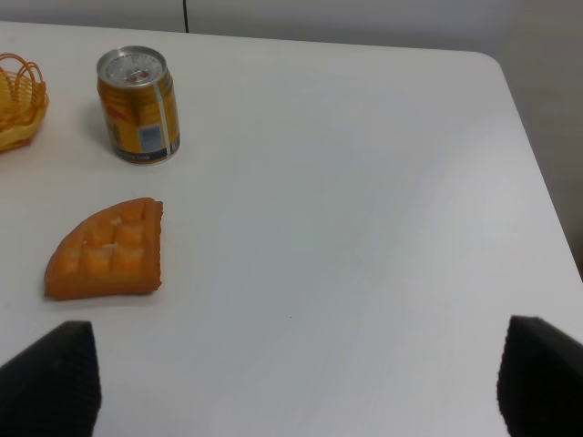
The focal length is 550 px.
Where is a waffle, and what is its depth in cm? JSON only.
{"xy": [107, 257], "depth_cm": 42.0}
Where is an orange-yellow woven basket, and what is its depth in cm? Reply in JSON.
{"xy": [23, 88], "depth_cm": 53.2}
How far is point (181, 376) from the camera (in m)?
0.40
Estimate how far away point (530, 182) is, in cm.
54.0
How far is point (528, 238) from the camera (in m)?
0.49
